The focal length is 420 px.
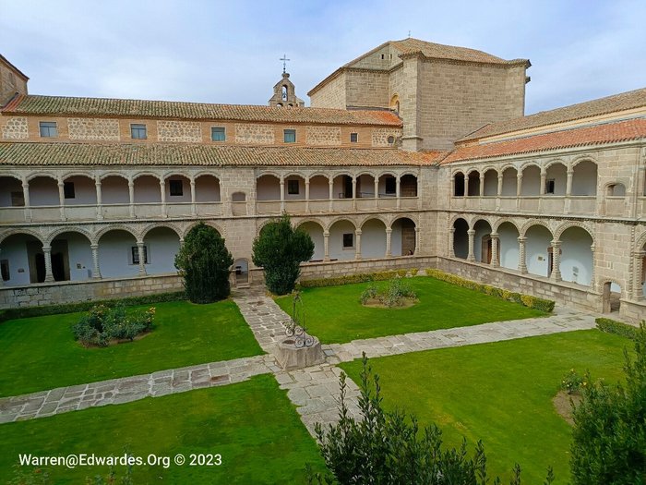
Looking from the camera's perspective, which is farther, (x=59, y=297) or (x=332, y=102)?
(x=332, y=102)

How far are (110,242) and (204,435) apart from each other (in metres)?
17.5

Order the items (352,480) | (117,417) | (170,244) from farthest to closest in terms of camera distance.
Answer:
(170,244)
(117,417)
(352,480)

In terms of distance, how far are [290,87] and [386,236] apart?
14899mm

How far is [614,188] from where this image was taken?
17516 millimetres

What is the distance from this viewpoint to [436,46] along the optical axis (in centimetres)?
3153

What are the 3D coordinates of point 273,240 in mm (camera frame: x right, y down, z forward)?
(-2417, -90, 20766)

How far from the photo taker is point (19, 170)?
19.9 m

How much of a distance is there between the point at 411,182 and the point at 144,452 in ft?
79.3

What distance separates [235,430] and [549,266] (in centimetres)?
1851

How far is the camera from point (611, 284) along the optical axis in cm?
1898

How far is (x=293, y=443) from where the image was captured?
28.8ft

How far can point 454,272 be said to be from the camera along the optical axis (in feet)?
85.3

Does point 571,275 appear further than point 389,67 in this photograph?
No

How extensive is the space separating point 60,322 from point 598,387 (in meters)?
19.7

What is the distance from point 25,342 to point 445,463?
17.1m

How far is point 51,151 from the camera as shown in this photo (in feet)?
70.8

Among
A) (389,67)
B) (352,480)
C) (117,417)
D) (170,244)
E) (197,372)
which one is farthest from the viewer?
(389,67)

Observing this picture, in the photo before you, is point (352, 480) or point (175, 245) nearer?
point (352, 480)

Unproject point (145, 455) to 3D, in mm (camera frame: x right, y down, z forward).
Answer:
(-3543, 4252, 8461)

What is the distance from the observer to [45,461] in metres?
8.30

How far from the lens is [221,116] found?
1022 inches

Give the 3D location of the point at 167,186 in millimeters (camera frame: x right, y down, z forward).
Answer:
(-8980, -3251, 24500)
